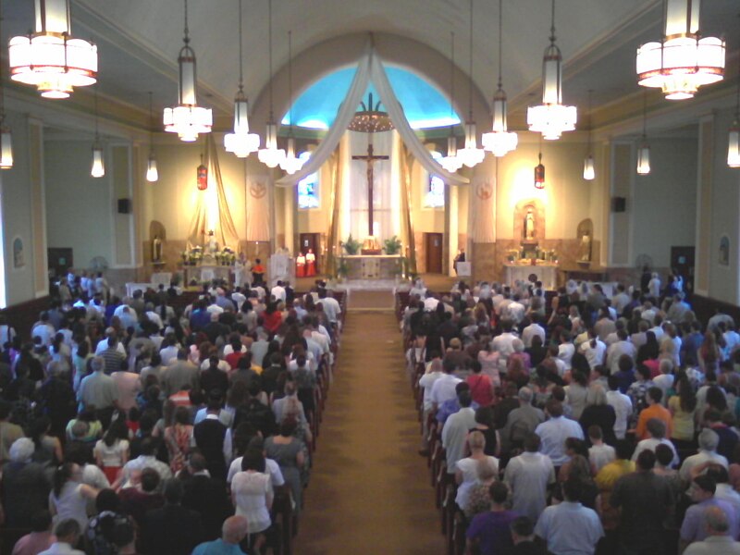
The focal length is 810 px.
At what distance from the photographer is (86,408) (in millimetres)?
7457

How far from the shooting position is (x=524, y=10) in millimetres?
15844

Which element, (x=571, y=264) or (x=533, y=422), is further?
(x=571, y=264)

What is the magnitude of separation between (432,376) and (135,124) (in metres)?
16.7

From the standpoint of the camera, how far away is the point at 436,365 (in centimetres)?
984

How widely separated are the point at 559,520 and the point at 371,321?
14796 millimetres

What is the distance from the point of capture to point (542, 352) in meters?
10.7

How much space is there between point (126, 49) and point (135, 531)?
9.80m

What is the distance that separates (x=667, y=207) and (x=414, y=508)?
1791 centimetres

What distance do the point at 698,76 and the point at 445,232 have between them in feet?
77.1

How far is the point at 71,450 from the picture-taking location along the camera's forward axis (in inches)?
239

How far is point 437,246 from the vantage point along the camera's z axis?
30.4 meters

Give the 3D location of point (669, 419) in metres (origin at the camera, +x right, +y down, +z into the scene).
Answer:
(2.80, 1.33, 7.59)

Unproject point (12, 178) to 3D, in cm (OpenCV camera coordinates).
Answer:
(-720, -198, 1633)

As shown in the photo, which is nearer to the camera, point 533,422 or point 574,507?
point 574,507

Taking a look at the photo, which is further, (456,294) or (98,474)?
(456,294)

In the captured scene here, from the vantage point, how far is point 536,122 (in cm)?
898

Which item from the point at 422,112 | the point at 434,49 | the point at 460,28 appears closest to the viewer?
the point at 460,28

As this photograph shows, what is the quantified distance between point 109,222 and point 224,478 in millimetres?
17881

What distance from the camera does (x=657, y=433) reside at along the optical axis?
256 inches

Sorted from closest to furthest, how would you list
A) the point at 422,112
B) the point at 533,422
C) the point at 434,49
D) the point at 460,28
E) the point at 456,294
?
the point at 533,422
the point at 456,294
the point at 460,28
the point at 434,49
the point at 422,112

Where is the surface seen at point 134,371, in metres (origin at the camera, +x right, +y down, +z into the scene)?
(-2.99, 1.19, 10.31)

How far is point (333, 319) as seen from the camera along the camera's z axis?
51.5 ft
